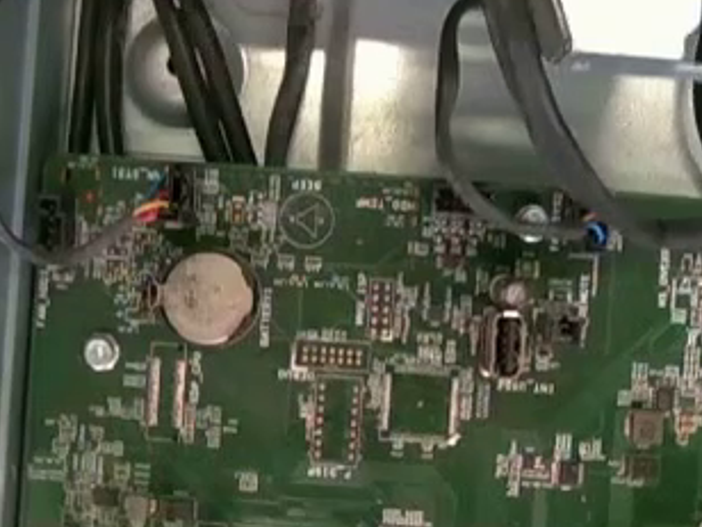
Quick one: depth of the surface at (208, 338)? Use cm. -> 19.7
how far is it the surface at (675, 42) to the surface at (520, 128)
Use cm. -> 9.5
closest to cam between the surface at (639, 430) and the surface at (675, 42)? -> surface at (675, 42)
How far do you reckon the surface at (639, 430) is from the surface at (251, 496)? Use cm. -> 8.8
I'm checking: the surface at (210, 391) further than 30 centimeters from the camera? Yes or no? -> No
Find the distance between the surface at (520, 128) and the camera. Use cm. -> 21.7
